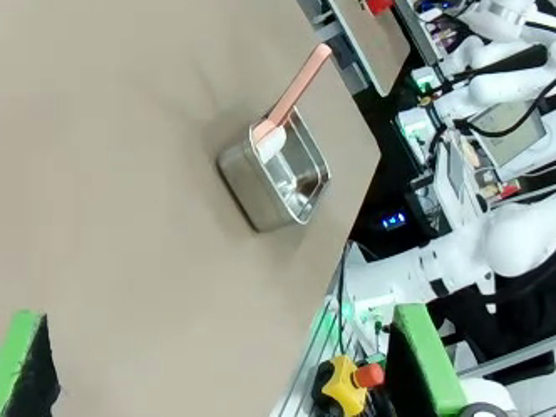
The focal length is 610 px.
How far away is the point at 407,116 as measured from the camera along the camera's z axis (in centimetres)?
227.9

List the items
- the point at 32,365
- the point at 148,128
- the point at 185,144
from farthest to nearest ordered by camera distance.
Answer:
1. the point at 185,144
2. the point at 148,128
3. the point at 32,365

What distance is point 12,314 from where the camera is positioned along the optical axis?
0.374 meters

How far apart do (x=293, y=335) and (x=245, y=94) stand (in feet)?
1.095

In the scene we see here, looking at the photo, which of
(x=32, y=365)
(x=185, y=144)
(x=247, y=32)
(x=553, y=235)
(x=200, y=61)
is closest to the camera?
(x=32, y=365)

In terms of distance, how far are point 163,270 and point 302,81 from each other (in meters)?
0.306

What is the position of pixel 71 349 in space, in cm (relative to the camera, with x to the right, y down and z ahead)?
(-14.5, 10.2, 40.8)

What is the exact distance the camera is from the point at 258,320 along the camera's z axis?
0.634 m

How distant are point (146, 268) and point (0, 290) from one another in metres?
0.157

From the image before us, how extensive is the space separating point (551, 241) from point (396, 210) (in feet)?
6.234

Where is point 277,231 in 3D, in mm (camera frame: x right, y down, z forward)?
(-1, 29, 751)

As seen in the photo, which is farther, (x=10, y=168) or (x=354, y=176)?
(x=354, y=176)

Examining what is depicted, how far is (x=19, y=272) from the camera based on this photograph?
39.2 cm

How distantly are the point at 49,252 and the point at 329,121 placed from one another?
28.78 inches

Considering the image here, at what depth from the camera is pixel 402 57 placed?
2.799 m

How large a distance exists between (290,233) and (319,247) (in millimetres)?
70

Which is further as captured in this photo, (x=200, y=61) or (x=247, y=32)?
(x=247, y=32)

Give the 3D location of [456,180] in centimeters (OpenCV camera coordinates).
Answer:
(79.2, -11.6, 261.8)

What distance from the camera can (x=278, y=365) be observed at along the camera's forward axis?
631mm

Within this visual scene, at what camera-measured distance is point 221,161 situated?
67.3 centimetres

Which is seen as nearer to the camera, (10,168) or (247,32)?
(10,168)

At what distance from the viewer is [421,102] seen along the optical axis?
244.1 centimetres

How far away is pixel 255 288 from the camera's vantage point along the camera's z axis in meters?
0.650
